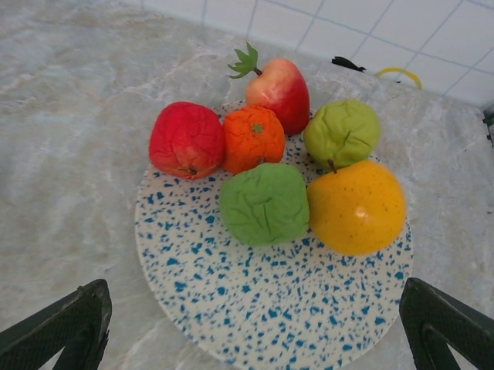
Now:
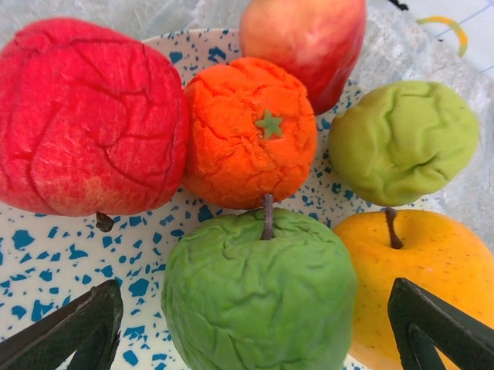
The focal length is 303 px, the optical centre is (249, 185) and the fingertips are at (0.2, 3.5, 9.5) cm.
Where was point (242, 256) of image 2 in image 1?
[245, 173]
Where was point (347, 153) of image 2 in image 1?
[311, 143]
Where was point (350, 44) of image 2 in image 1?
[296, 91]
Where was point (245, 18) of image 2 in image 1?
[246, 92]
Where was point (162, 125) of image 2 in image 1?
[211, 131]
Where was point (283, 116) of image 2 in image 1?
[262, 123]
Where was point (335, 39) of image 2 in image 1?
[285, 90]
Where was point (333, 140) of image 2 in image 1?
[305, 141]
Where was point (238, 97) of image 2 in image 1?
[241, 119]
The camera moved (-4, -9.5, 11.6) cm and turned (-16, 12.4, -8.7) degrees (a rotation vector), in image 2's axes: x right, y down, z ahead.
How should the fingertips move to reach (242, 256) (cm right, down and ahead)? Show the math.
In image 1: (245, 173)
Lens distortion: small
Corrected for the turn = (245, 173) rotated by (16, -12.4, 8.7) degrees = (185, 78)
Disparity in y = 78 - 256 = -178 px
Pixels from centre = 78 - 185 = -107 px
Depth = (focal length × move down - pixels from centre × move ahead) / disparity = (303 × (-9.5) - (-107) × 11.6) / (-178) = (-2878.5 - (-1241.2)) / (-178) = -1637.3 / (-178) = 9.2 cm
Right of the camera = (x - centre x) × depth / focal length = (242 - 249) × 9.2 / 303 = -0.2 cm
Down from the camera = (y - centre y) × depth / focal length = (256 - 185) × 9.2 / 303 = 2.2 cm
From the fingertips = (right, down, depth) - fingertips = (-0.2, 2.2, 9.2) - (0.2, 3.5, 9.5) = (-0.4, -1.3, -0.3) cm
Between the fingers? maybe
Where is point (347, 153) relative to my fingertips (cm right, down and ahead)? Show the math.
In image 1: (311, 143)
Lens distortion: small
Corrected for the turn = (311, 143) rotated by (16, -12.4, 8.7) degrees = (259, 59)
Disparity in y = 59 - 153 = -94 px
Pixels from centre = 59 - 185 = -126 px
Depth = (focal length × move down - pixels from centre × move ahead) / disparity = (303 × (-9.5) - (-126) × 11.6) / (-94) = (-2878.5 - (-1461.6)) / (-94) = -1416.9 / (-94) = 15.1 cm
Right of the camera = (x - centre x) × depth / focal length = (347 - 249) × 15.1 / 303 = 4.9 cm
Down from the camera = (y - centre y) × depth / focal length = (153 - 185) × 15.1 / 303 = -1.6 cm
From the fingertips = (right, down, depth) - fingertips = (4.9, -1.6, 15.1) - (0.2, 3.5, 9.5) = (4.7, -5.1, 5.6) cm
Between the fingers? no
